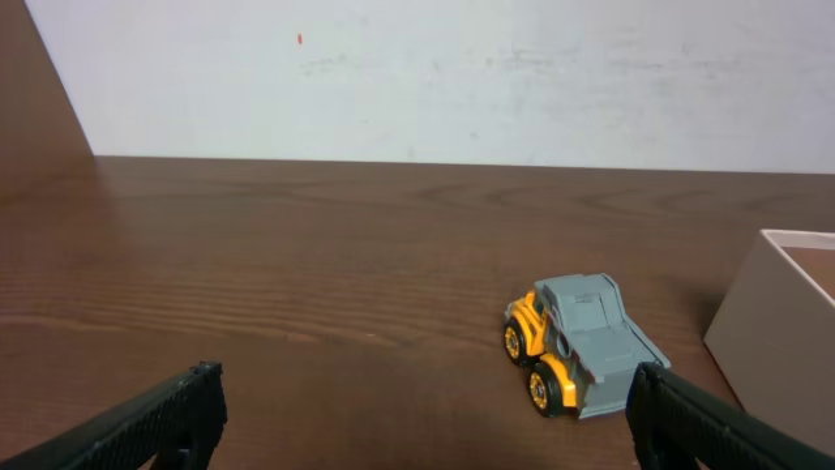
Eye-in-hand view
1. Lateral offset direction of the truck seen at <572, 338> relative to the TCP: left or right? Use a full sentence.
The side of the gripper that the truck seen at <572, 338> is on is the right.
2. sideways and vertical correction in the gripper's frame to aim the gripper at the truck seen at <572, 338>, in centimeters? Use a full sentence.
Aligning the claw with the truck seen at <572, 338> in the gripper frame takes 8.9 cm to the right and 9.0 cm down.
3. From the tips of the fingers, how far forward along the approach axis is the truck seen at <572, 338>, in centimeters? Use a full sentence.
Along the tool axis, the truck seen at <572, 338> sits beyond the tool tip by 12.5 cm.
